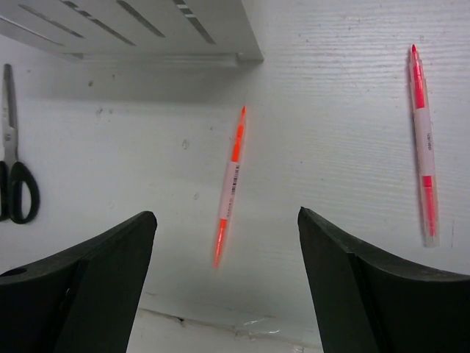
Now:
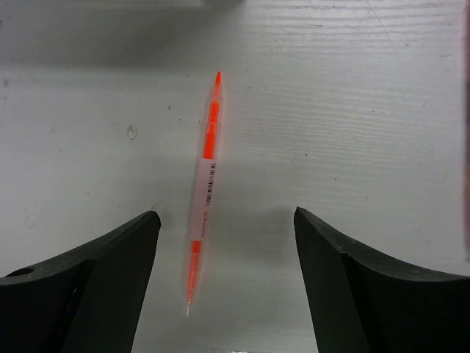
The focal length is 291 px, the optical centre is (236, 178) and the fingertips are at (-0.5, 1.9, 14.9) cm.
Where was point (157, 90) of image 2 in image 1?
[203, 118]
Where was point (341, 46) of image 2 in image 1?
[324, 91]
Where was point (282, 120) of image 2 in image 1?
[285, 138]
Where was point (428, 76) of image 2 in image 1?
[384, 110]
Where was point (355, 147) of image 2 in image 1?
[335, 157]
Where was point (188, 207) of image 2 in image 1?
[219, 195]
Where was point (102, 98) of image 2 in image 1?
[168, 122]
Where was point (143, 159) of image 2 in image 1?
[191, 162]
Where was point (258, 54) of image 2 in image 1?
[270, 95]
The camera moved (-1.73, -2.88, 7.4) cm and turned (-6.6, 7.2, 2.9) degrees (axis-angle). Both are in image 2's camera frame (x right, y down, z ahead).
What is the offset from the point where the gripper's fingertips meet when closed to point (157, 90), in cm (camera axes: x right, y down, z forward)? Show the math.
Match in image 1: (203, 118)
Lens distortion: small
With the camera's turn undone = (203, 118) rotated by (6.6, -7.2, -2.9) degrees = (159, 83)
Disparity in y = 83 - 90 = -7 px, too small to triangulate
Depth ≈ 15.8 cm
Right of the camera = (x - centre x) · depth / focal length = (157 - 236) · 15.8 / 291 = -4.3 cm
Down from the camera = (y - centre y) · depth / focal length = (90 - 178) · 15.8 / 291 = -4.8 cm
From the fingertips = (right, down, depth) - fingertips = (-4.3, -4.8, 15.8) - (-0.5, 1.9, 14.9) = (-3.8, -6.7, 0.9) cm
Is that point where the fingertips would close? no
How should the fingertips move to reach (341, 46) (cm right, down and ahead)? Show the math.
Match in image 1: (324, 91)
Lens distortion: small
With the camera's turn undone = (324, 91) rotated by (6.6, -7.2, -2.9) degrees = (283, 53)
Disparity in x = 283 - 341 = -58 px
Pixels from centre = 283 - 236 = 47 px
Depth = (focal length · move right - pixels from centre · move ahead) / disparity = (291 · (-1.73) - 47 · 7.4) / (-58) = (-503.43 - 347.8) / (-58) = -851.23 / (-58) = 14.7 cm
Right of the camera = (x - centre x) · depth / focal length = (341 - 236) · 14.7 / 291 = 5.3 cm
Down from the camera = (y - centre y) · depth / focal length = (46 - 178) · 14.7 / 291 = -6.7 cm
From the fingertips = (right, down, depth) - fingertips = (5.3, -6.7, 14.7) - (-0.5, 1.9, 14.9) = (5.8, -8.6, -0.2) cm
Is that point where the fingertips would close? no
